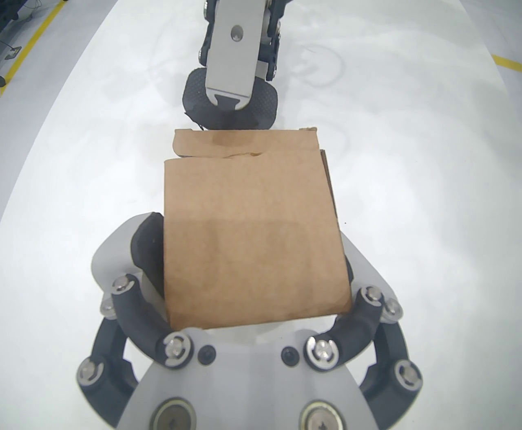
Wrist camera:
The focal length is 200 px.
The estimated width of the carton @ (252, 236) is 8 cm.
The carton @ (252, 236) lies at roughly 9 cm from the camera.
